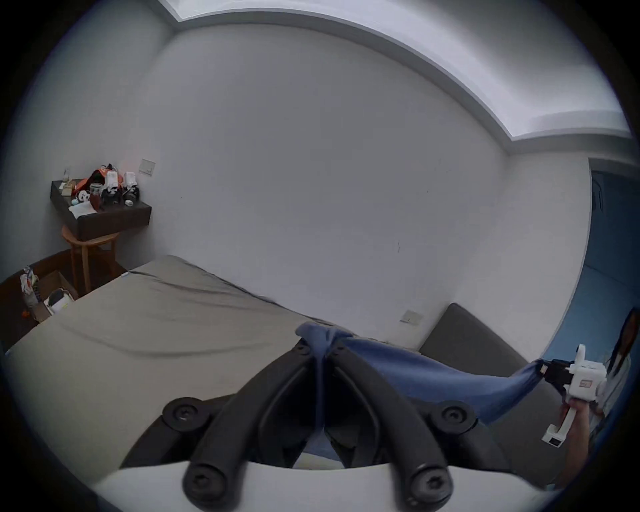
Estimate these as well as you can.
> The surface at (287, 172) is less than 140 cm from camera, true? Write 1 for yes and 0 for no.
1
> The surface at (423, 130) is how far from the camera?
89.6 cm.
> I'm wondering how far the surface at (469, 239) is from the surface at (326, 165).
111.6 cm.
